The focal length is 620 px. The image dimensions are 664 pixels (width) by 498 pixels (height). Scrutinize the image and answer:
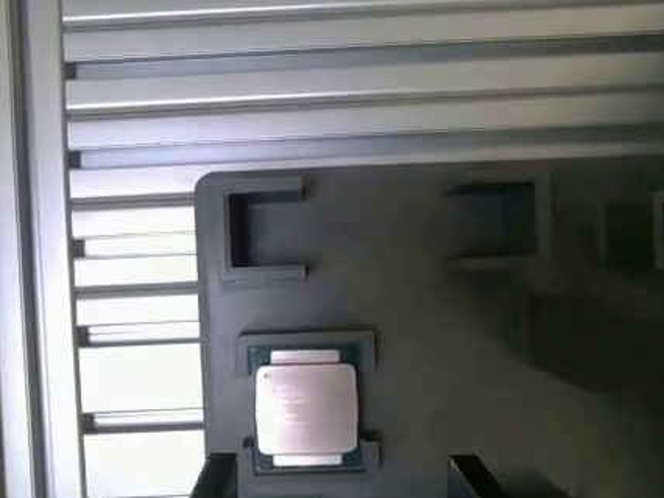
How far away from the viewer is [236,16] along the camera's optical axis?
0.897ft

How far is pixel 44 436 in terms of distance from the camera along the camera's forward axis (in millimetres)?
265

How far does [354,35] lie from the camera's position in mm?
275

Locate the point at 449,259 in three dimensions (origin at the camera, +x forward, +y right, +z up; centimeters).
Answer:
(26.6, 5.0, -0.5)

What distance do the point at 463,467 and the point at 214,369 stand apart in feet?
0.490

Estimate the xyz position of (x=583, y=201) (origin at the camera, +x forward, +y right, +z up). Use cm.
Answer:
(27.0, 10.8, 2.0)

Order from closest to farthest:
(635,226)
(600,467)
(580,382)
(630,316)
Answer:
(630,316) < (580,382) < (635,226) < (600,467)

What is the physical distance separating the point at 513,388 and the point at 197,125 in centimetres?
18.0

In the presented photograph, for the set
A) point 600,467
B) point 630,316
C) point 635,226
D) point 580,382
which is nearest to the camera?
point 630,316

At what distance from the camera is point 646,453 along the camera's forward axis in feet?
0.887

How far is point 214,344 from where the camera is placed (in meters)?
0.260

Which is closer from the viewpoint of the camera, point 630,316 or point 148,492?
point 630,316

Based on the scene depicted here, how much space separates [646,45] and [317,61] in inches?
5.73

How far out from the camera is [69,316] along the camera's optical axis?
26.4 cm

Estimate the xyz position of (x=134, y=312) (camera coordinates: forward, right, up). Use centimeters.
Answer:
(26.6, -8.7, -2.8)

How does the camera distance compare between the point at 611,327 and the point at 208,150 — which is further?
the point at 208,150

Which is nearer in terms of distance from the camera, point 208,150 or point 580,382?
point 580,382

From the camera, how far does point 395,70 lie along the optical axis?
0.900 ft

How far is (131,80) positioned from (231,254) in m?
0.102

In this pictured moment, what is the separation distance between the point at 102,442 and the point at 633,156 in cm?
26.5

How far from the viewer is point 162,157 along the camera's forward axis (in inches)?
10.67

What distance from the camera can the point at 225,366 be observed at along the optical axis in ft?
0.850

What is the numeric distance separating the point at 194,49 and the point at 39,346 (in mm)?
149
